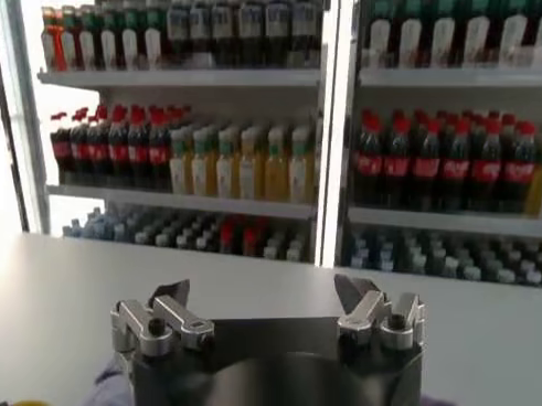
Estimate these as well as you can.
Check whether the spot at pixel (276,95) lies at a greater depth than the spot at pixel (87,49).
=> yes
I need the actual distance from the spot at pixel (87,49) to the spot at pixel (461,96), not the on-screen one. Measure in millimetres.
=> 726 mm
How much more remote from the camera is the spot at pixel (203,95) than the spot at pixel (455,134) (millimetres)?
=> 228 mm
